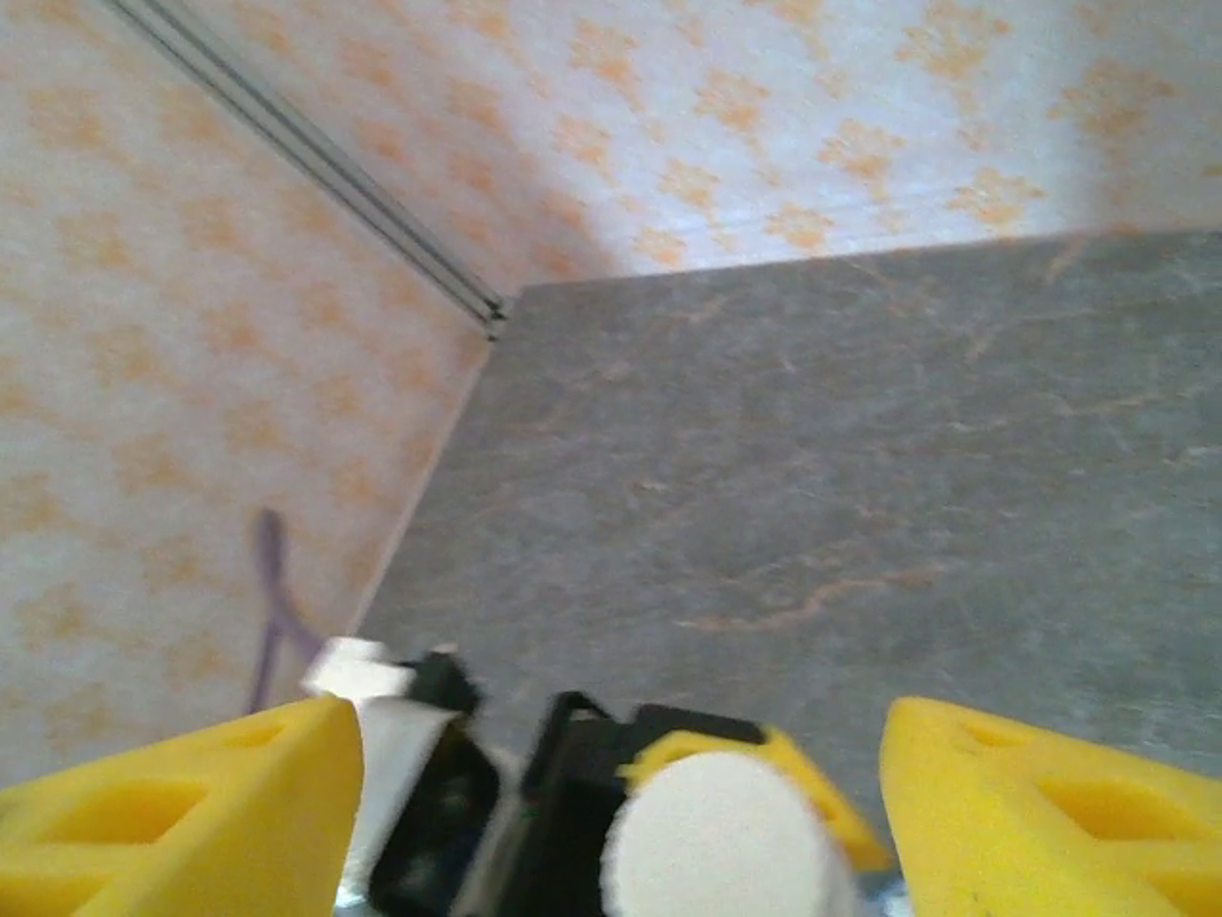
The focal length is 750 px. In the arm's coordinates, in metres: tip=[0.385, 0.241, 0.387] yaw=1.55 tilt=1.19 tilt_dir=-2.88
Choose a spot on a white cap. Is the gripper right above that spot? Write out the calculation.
White cap: pixel (726, 841)
Going straight down, the gripper lands at: (807, 816)
Error right in the picture ≈ -0.015 m
Error up in the picture ≈ -0.003 m
Picture right, in the arm's axes = (cos(yaw), sin(yaw)) = (cos(1.55), sin(1.55)) = (0.021, 1.000)
Picture up, in the arm's axes = (-sin(yaw), cos(yaw)) = (-1.000, 0.021)
Move = error right · picture right + error up · picture up = -0.015 · (0.021, 1.000) + (-0.003) · (-1.000, 0.021) = (0.003, -0.015) m
New position = tip + move = (0.385, 0.241) + (0.003, -0.015) = (0.388, 0.226) m
Length of the move = √(0.003² + (-0.015)²) = 0.015 m
Lined up (within 0.02 m)? 0.015 < 0.02, so yes
